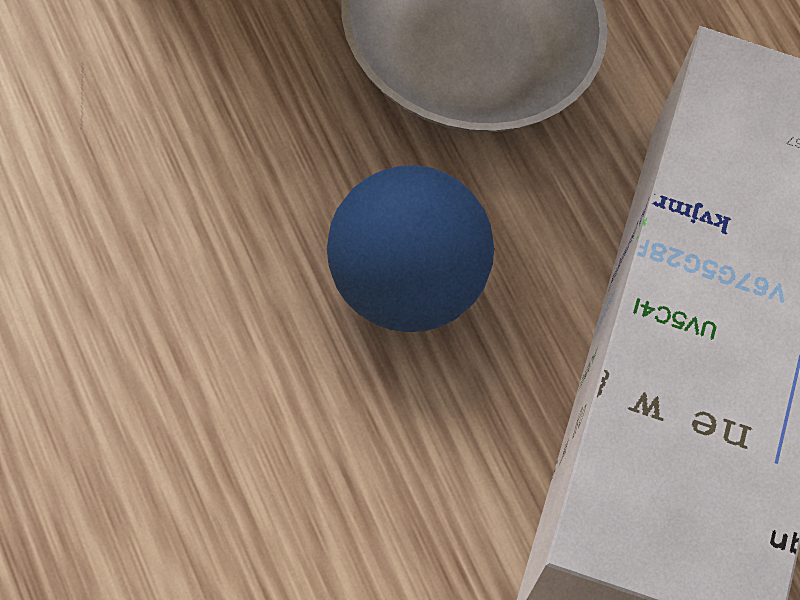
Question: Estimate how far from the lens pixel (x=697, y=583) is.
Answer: That's 22.9 inches.

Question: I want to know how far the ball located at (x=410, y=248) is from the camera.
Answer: Depth: 25.2 inches.

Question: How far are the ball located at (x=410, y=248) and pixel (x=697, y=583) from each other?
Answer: My estimate is 5.7 inches.

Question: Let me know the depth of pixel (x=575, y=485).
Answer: It's 23.3 inches away.

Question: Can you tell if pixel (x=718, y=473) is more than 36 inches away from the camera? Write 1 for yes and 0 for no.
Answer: 0

